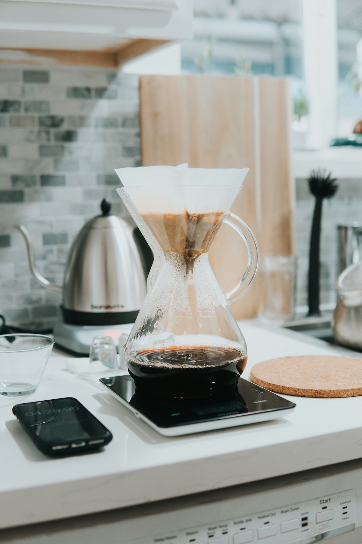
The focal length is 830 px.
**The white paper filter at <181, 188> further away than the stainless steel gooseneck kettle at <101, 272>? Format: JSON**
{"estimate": false}

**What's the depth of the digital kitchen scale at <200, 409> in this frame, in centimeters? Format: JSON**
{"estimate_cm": 82.7}

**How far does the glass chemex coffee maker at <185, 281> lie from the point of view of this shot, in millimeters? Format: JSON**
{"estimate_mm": 881}

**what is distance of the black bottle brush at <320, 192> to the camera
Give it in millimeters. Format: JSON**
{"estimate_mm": 1453}

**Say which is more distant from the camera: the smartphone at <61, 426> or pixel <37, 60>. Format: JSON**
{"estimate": "pixel <37, 60>"}

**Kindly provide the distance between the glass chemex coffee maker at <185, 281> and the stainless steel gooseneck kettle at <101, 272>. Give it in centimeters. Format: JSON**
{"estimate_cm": 30.3}

